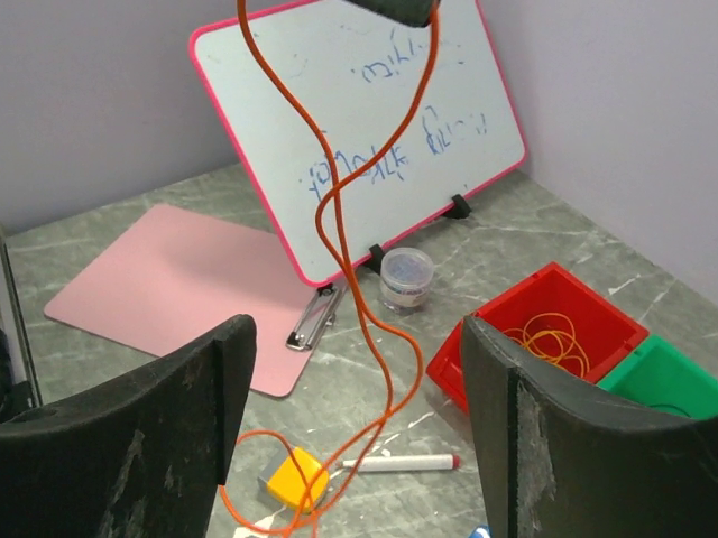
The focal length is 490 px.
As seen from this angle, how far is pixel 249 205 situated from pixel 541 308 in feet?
1.378

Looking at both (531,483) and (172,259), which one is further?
(172,259)

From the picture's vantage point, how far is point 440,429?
1.547 feet

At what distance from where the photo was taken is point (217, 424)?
11.3cm

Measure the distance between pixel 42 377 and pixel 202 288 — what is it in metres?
0.184

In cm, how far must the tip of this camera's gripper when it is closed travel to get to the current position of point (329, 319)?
41.4

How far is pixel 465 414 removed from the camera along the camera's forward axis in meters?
0.482

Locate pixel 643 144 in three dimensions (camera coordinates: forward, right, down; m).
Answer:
(0.593, 0.357, -0.157)

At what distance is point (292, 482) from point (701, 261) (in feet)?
1.787

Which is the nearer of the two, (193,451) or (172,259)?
(193,451)

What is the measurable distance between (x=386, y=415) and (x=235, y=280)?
253mm

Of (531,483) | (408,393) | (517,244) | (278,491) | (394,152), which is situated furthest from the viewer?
(517,244)

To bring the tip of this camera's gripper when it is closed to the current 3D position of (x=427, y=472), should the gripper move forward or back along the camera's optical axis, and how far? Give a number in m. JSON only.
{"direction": "forward", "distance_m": 0.293}

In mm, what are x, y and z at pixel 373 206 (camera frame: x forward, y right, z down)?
(600, 18, -77)

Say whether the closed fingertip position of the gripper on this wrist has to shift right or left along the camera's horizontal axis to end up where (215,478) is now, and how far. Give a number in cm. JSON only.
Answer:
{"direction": "left", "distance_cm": 3.3}

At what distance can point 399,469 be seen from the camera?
1.443ft

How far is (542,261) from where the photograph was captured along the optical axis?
2.079ft

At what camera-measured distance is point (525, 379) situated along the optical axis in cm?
8.9

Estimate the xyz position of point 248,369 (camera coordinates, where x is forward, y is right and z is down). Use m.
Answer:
(0.144, -0.032, 0.029)

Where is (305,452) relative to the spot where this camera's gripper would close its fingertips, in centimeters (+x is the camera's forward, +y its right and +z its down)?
(28.3, -4.6, 14.4)

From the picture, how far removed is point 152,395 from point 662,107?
65.0 centimetres

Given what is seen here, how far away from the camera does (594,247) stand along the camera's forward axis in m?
0.657

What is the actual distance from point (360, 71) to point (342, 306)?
0.934 ft

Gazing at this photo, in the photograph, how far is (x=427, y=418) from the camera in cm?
47.9

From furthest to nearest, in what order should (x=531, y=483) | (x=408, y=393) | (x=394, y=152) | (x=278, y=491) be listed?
(x=394, y=152) → (x=408, y=393) → (x=278, y=491) → (x=531, y=483)

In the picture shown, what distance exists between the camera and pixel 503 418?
0.318 ft

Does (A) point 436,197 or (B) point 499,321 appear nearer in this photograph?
(B) point 499,321
